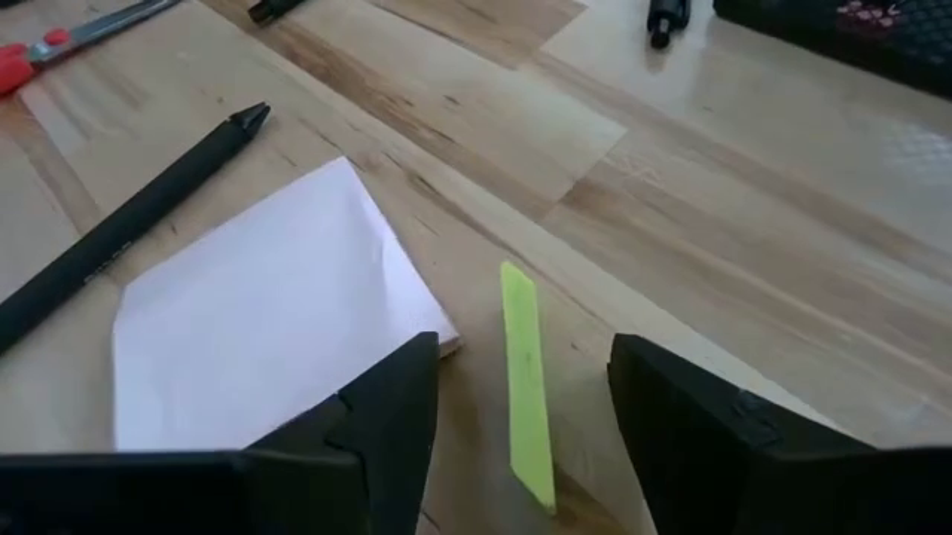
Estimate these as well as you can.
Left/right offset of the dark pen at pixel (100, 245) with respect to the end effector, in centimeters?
left 13 cm
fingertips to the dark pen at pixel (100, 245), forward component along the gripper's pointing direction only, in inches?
approx. 2 in
